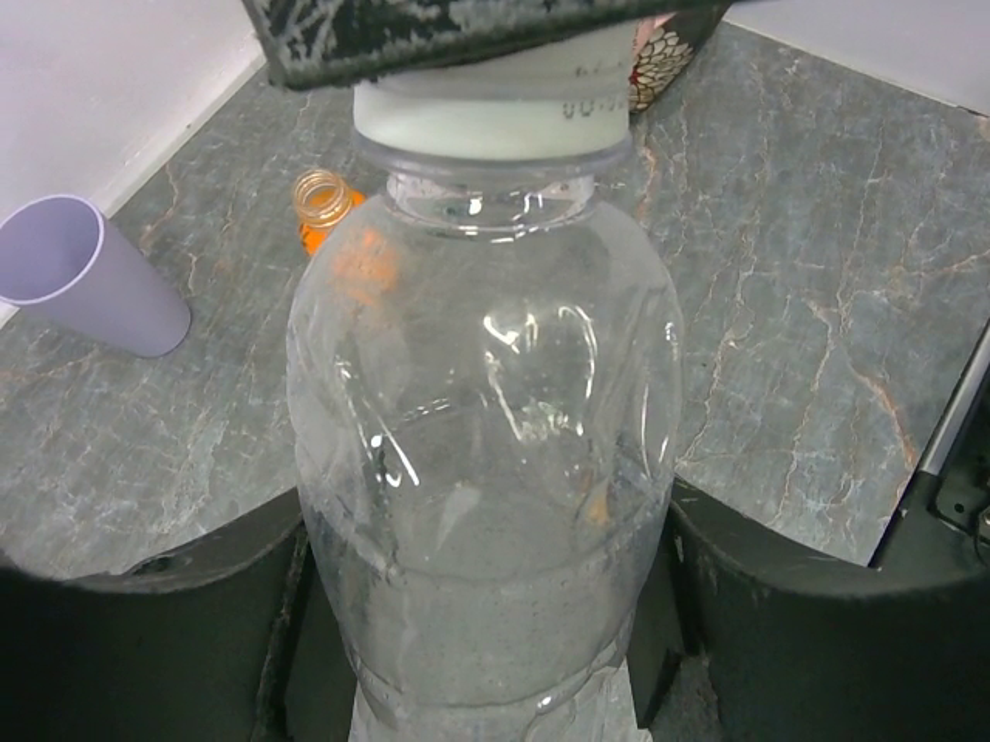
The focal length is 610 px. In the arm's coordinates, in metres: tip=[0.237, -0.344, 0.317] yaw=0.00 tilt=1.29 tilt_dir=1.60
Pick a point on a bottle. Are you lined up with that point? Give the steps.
Bottle: at (486, 320)
Going straight down, the gripper lands at: (497, 448)
Gap right in the image ~ 0.010 m
Gap up in the image ~ -0.009 m, ignoring height (the point only appears above the landing spot because of the viewpoint)
Image right, in the arm's axes = (cos(yaw), sin(yaw)) = (cos(0.00), sin(0.00)) = (1.000, 0.000)
Image up, in the arm's axes = (-sin(yaw), cos(yaw)) = (0.000, 1.000)
Move = gap right * image right + gap up * image up = 0.010 * (1.000, 0.000) + (-0.009) * (0.000, 1.000) = (0.010, -0.009) m
Target = tip + move = (0.237, -0.344) + (0.010, -0.009) = (0.247, -0.353) m
Length of the move = sqrt(0.010**2 + (-0.009)**2) = 0.013 m
Lined up (within 0.02 m)? 0.013 < 0.02, so yes
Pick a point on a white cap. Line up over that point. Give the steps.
White cap: at (548, 101)
Going straight down, the gripper lands at: (497, 448)
Gap right in the image ~ 0.018 m
Gap up in the image ~ 0.009 m
Image right, in the arm's axes = (cos(yaw), sin(yaw)) = (cos(0.00), sin(0.00)) = (1.000, 0.000)
Image up, in the arm's axes = (-sin(yaw), cos(yaw)) = (0.000, 1.000)
Move = gap right * image right + gap up * image up = 0.018 * (1.000, 0.000) + 0.009 * (0.000, 1.000) = (0.018, 0.009) m
Target = tip + move = (0.237, -0.344) + (0.018, 0.009) = (0.255, -0.335) m
Length of the move = sqrt(0.018**2 + 0.009**2) = 0.02012 m
Lined up before moving (within 0.02 m)? 0.02012 >= 0.02, so no
